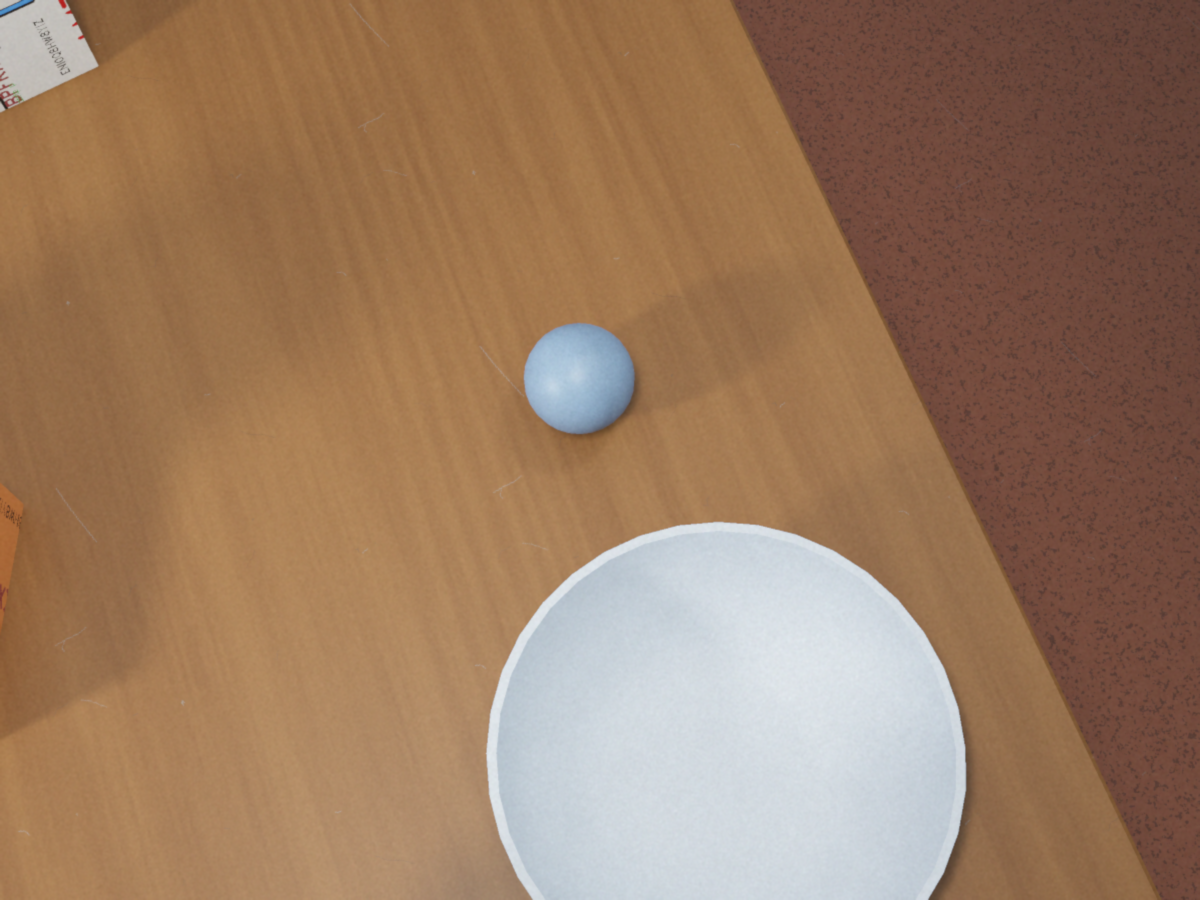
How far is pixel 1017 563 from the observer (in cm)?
144.9

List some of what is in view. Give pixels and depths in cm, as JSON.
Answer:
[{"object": "bowl", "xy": [725, 729], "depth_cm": 54.2}]

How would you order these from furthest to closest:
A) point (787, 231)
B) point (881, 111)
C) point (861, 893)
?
point (881, 111) → point (787, 231) → point (861, 893)

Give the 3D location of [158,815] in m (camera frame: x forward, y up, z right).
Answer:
(0.535, -0.124, -0.149)

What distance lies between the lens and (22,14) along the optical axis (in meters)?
0.59

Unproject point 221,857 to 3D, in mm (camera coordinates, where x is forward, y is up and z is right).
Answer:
(530, -137, -127)

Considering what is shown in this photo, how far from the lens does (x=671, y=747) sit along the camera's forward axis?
0.54 meters

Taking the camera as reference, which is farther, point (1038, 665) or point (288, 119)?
point (288, 119)

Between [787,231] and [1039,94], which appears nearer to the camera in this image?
[787,231]

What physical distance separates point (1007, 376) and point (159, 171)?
1.06 metres

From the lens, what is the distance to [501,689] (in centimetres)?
50.8

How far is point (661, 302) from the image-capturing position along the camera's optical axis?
602 millimetres

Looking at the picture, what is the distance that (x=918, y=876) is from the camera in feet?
1.62

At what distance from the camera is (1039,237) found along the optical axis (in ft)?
5.13

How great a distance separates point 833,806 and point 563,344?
18.3 centimetres

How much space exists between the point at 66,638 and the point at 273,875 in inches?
4.42

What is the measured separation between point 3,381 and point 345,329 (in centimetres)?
12.8

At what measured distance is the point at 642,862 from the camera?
0.53 metres
